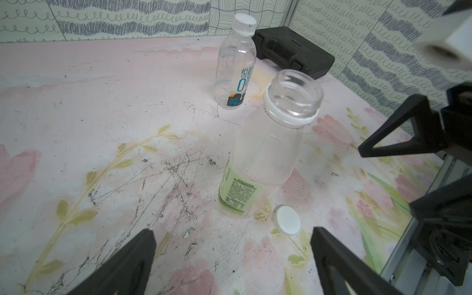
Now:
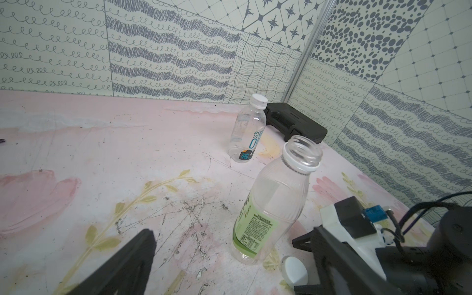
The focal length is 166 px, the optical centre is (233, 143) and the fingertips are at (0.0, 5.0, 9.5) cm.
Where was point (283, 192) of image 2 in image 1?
[268, 153]
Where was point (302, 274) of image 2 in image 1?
[294, 222]
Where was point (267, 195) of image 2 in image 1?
[248, 157]
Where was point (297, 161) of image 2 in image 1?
[284, 111]
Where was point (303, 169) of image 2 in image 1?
[292, 122]
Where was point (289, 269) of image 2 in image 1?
[281, 218]
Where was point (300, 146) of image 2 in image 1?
[291, 86]
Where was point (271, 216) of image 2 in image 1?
[253, 181]
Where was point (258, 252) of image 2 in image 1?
[245, 209]
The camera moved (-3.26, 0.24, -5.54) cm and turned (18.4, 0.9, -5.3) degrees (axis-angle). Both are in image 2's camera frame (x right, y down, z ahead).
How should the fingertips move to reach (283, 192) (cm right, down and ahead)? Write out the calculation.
Match in image 1: (268, 153)
Lens distortion: small, but non-square pixels can throw off triangulation
Depth ≈ 18.2 cm
Right of the camera ≈ 5.6 cm
Down from the camera ≈ 5.1 cm
From the fingertips = (right, down, depth) - fingertips = (5.6, 5.1, 18.2) - (0.0, 5.0, 9.5) = (5.6, 0.1, 8.7) cm
Between the fingers? no
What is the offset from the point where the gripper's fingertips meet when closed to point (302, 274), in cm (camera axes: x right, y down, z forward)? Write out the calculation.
Match in image 1: (294, 222)
Lens distortion: small, but non-square pixels can throw off triangulation
Depth ≈ 26.2 cm
Right of the camera ≈ 10.9 cm
Down from the camera ≈ 19.4 cm
From the fingertips = (right, down, depth) - fingertips = (10.9, 19.4, 26.2) - (0.0, 5.0, 9.5) = (10.9, 14.4, 16.7) cm
Between the fingers? no
